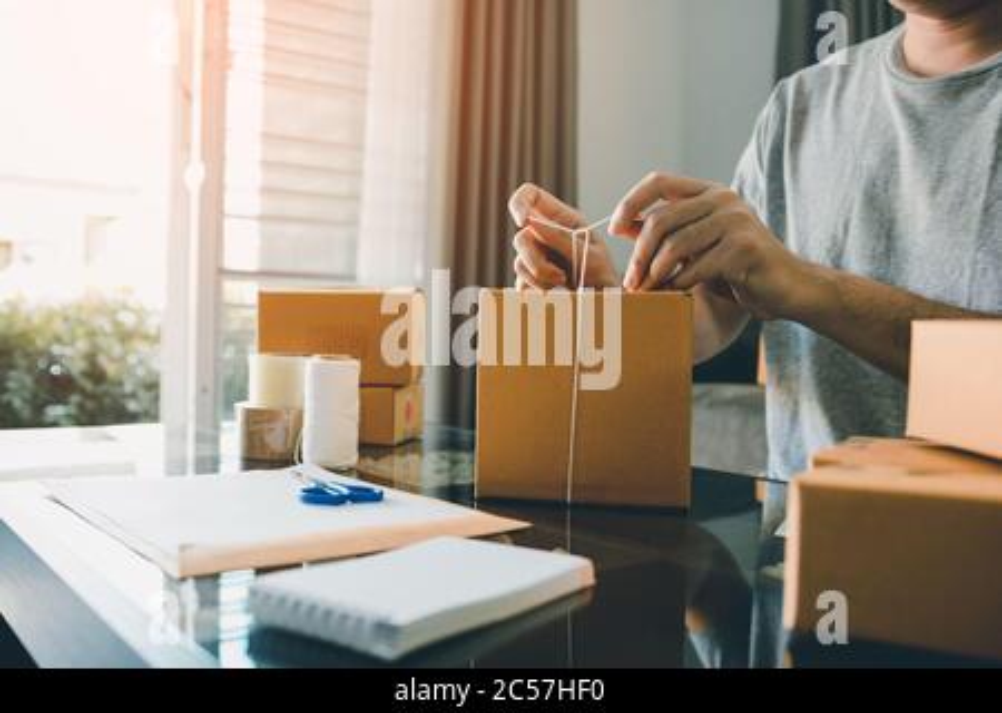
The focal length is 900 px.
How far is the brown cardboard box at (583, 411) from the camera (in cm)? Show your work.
Edges: (474, 404), (692, 404)
Physical size across the line of sight ~ 19.3 cm
Size in pixels = 692 - 474 = 218 px
Distance from the camera = focal length * physical size / size in pixels = 900 * 19.3 / 218 = 79.7 cm
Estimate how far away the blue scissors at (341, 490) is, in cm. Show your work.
Edges: (298, 492), (384, 492)
Physical size across the line of sight ~ 7.1 cm
Size in pixels = 384 - 298 = 86 px
Distance from the camera = focal length * physical size / size in pixels = 900 * 7.1 / 86 = 74.3 cm
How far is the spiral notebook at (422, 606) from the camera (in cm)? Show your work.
Edges: (264, 626), (587, 559)
Physical size across the line of sight ~ 17.1 cm
Size in pixels = sqrt((587 - 264)**2 + (626 - 559)**2) = 330 px
Distance from the camera = focal length * physical size / size in pixels = 900 * 17.1 / 330 = 46.6 cm
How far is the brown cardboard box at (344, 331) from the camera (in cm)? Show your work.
Edges: (256, 331), (423, 336)
Physical size across the line of sight ~ 22.3 cm
Size in pixels = sqrt((423 - 256)**2 + (336 - 331)**2) = 167 px
Distance from the camera = focal length * physical size / size in pixels = 900 * 22.3 / 167 = 120.2 cm
